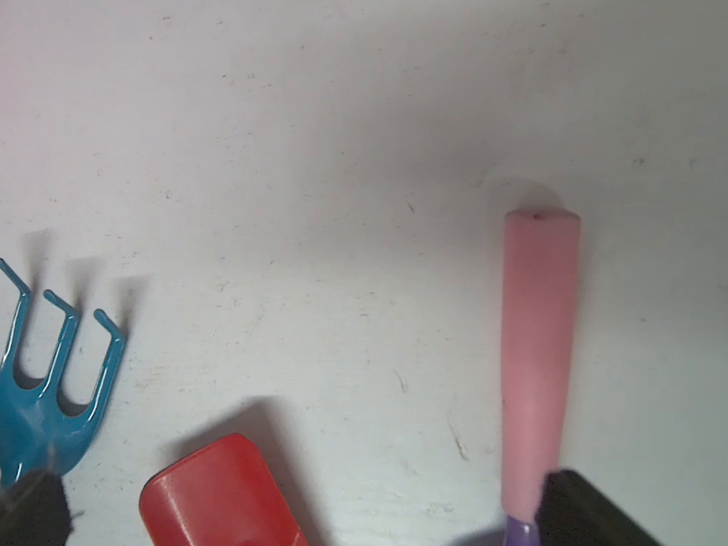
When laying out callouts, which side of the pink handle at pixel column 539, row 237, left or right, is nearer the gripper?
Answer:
left
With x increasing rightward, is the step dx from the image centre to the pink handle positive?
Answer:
yes
